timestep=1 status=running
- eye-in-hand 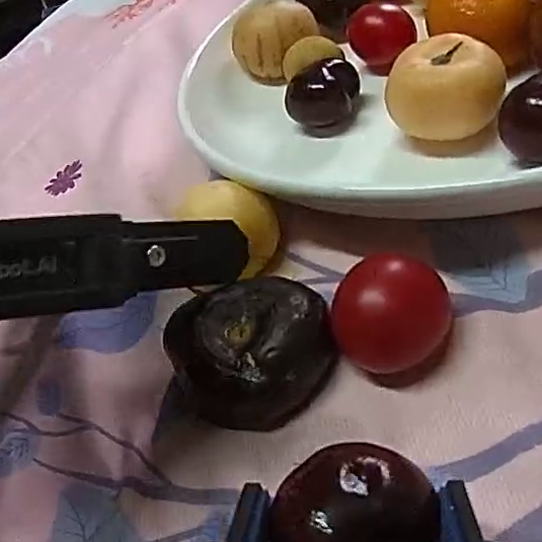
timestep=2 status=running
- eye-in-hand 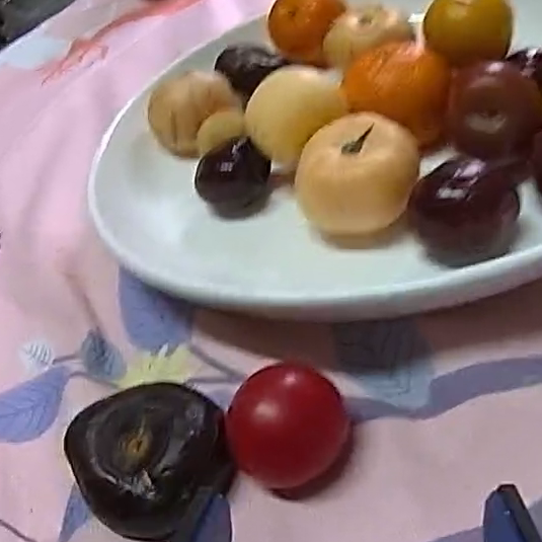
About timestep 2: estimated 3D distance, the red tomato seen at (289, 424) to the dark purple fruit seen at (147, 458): 4.0cm.
